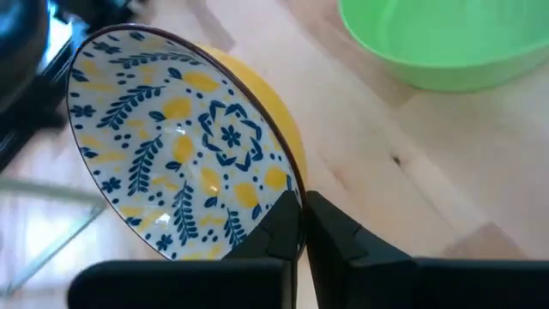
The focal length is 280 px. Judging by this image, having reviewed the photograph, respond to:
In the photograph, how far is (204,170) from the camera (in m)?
0.154

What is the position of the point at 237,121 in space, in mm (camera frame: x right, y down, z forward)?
(-19, -17, 134)

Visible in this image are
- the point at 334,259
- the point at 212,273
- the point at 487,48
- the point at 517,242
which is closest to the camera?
the point at 212,273

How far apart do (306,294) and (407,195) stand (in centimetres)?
7.5

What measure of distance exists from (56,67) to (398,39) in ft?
1.563

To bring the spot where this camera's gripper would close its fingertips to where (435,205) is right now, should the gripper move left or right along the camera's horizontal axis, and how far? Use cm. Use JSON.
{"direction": "right", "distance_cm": 6.5}

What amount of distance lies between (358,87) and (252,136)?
0.078m

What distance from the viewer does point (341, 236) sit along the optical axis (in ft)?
0.226

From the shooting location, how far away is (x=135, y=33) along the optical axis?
0.352ft

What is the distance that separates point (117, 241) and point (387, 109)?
0.816 ft

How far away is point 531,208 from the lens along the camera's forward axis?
0.113 meters

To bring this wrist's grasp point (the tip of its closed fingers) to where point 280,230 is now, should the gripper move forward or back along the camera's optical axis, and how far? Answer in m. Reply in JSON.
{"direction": "back", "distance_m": 0.037}

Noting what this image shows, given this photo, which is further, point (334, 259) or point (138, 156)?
point (138, 156)

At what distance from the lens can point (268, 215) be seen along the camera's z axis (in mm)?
83

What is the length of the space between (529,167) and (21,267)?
488 millimetres

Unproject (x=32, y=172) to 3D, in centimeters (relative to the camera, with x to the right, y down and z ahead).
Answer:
(-35.3, 2.2, 39.7)

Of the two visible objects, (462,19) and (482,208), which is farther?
(462,19)

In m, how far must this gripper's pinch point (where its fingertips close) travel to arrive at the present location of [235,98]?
0.057

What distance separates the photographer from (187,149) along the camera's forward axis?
15.3cm

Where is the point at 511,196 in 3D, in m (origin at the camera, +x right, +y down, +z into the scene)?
(0.101, 0.017, 0.117)

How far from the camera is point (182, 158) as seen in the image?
0.508 ft

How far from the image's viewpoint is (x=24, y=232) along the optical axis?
357 millimetres

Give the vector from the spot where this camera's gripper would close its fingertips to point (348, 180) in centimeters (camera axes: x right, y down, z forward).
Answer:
(3.0, -0.6, 4.6)

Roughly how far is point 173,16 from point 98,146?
0.229 m

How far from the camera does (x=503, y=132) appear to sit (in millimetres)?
125

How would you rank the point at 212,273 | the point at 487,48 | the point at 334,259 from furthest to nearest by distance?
1. the point at 487,48
2. the point at 334,259
3. the point at 212,273

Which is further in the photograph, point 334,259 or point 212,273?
point 334,259
